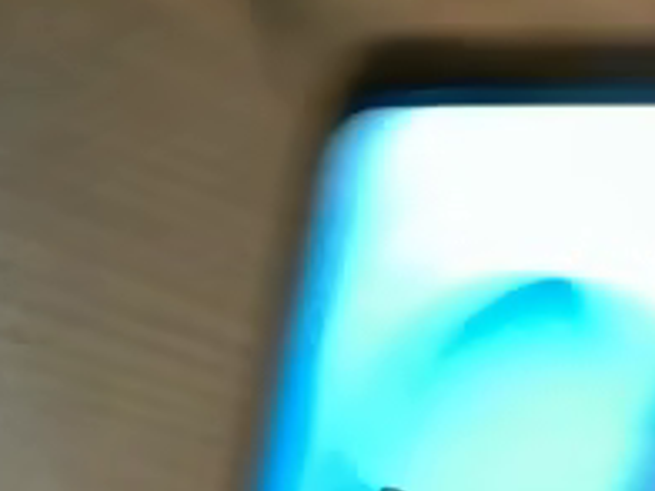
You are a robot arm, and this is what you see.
In this image, is the spot at (185,255) over 4in away from the camera? Format: JSON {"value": true}
What's the range from the camera to the spot at (382,469), in inches? A rough figure will do. Format: JSON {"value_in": 6}
is the spot at (519,352) further away than 3.4in from cam
Format: JSON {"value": true}
Please determine how far apart the spot at (222,115) and the spot at (382,469) are. (in inches) A rough figure will do. Format: JSON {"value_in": 2}
What's the camera depth reading for the spot at (208,245), in inches? A rough figure will do. Format: JSON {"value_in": 5}
Give the depth of the spot at (155,262) relative to the camera. (in inches) A rough figure will do. Format: JSON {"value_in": 5}
